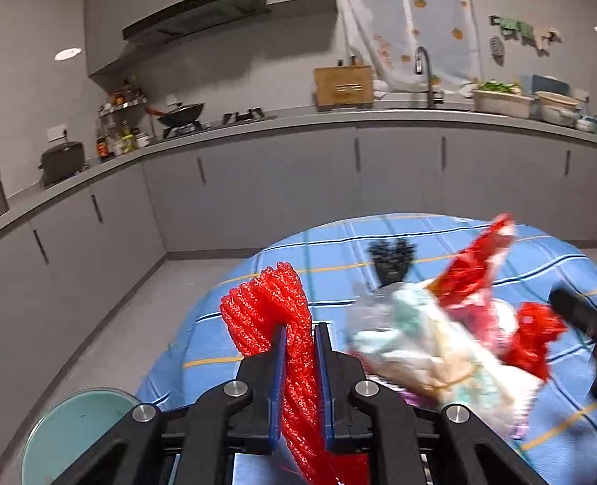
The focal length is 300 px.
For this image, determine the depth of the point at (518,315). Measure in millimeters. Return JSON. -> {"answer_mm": 178}
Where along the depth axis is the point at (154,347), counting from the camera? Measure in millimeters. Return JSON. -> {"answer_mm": 1174}
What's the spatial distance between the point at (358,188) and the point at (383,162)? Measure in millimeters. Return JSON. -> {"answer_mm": 187}
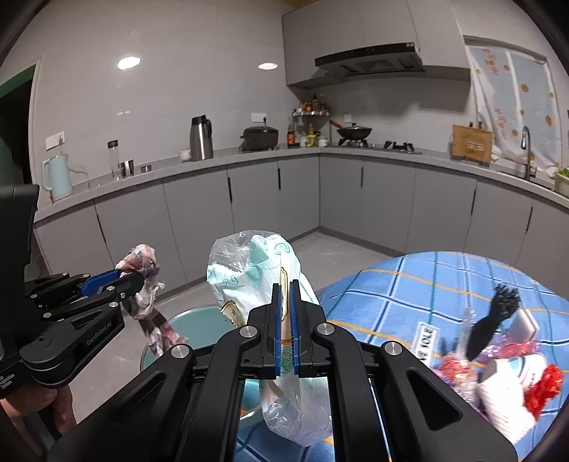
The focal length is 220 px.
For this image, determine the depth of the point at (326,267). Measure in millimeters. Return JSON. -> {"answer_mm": 1529}
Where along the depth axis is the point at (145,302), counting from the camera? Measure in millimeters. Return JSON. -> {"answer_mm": 169}
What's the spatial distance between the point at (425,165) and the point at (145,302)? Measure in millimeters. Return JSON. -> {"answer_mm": 1482}
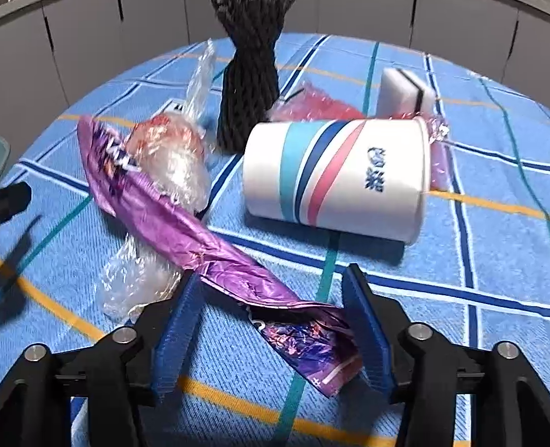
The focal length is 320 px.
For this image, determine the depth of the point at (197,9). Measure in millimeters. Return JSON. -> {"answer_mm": 1443}
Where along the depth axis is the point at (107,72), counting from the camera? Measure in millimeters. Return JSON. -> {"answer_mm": 1264}
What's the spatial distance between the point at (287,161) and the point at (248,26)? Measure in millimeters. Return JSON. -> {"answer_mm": 86}
